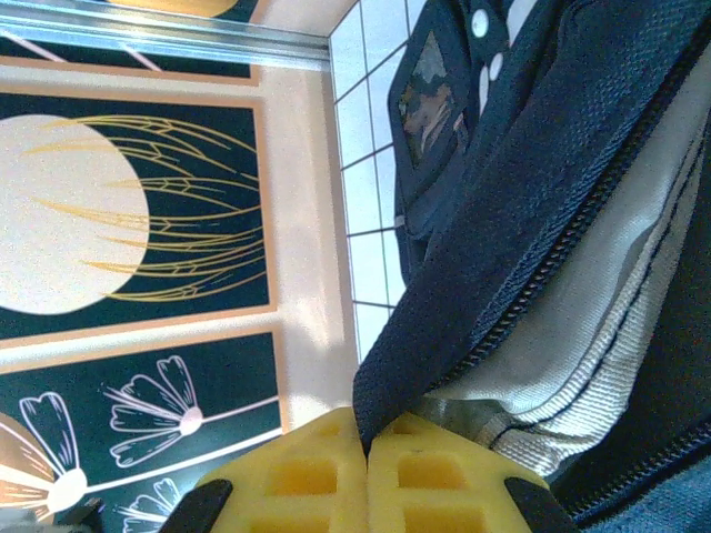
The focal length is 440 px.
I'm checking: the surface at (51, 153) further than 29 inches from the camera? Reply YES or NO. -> NO
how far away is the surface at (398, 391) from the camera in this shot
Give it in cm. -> 8.0
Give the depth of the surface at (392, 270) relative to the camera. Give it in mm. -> 558
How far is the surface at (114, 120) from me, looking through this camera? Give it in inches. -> 23.5
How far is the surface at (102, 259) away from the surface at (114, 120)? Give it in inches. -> 7.5
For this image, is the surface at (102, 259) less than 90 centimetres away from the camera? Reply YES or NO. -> YES
